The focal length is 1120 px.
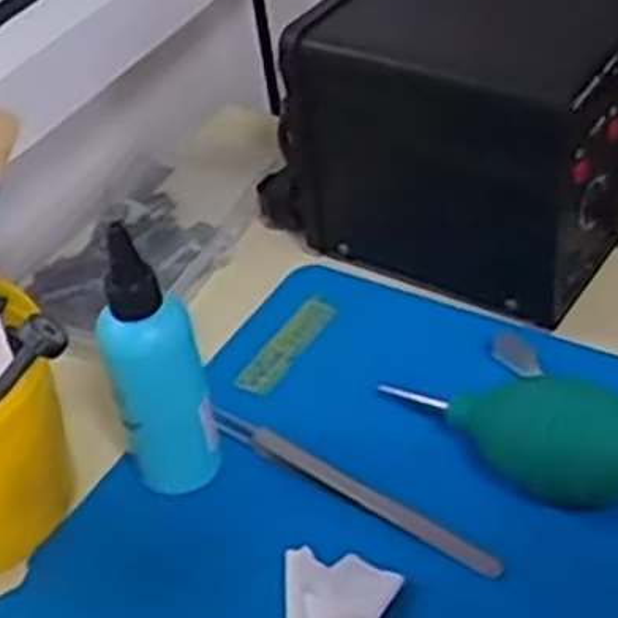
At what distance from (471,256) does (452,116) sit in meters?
0.080

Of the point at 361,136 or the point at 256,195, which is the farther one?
the point at 256,195

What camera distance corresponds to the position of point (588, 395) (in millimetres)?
472

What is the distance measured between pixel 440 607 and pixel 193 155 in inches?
14.05

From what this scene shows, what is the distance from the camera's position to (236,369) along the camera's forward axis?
1.853 feet

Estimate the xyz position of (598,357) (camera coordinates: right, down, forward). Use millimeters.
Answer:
(137, 23, 532)

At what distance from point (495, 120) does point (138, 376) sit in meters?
0.195

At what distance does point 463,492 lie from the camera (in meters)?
0.490

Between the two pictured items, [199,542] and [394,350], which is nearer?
[199,542]

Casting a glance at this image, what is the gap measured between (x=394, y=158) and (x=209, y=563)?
0.699 ft

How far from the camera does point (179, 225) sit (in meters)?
0.658

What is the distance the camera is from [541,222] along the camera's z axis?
532mm

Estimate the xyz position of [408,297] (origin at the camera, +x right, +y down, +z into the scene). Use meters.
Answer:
(0.053, -0.006, 0.592)

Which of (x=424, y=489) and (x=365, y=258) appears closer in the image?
(x=424, y=489)

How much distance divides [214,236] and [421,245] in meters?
0.127

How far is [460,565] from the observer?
0.462 meters

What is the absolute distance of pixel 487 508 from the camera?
0.483 m

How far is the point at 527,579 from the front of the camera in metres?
0.454

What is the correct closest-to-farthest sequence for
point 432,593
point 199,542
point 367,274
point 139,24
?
1. point 432,593
2. point 199,542
3. point 367,274
4. point 139,24

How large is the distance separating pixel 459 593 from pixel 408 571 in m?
0.022

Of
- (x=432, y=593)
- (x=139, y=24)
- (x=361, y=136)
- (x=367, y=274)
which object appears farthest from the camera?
(x=139, y=24)

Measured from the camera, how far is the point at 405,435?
1.709ft

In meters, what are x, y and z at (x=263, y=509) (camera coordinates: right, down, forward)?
(-0.020, 0.089, 0.501)
